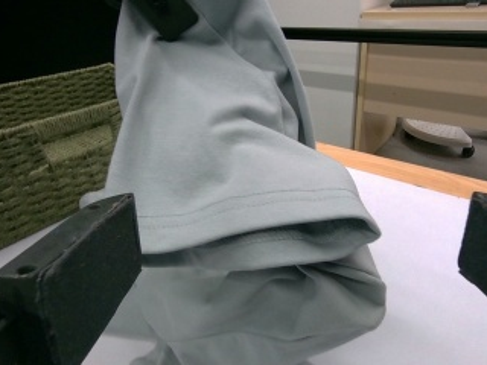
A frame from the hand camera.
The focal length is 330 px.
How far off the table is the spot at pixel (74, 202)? 0.015 meters
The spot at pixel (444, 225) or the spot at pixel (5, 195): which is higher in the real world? The spot at pixel (5, 195)
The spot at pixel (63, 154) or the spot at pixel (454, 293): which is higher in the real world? The spot at pixel (63, 154)
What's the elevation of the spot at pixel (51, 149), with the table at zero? 0.087 meters
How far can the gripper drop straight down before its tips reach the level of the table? 0.163 meters
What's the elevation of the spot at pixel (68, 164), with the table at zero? 0.063 meters
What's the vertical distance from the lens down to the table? 0.225 meters
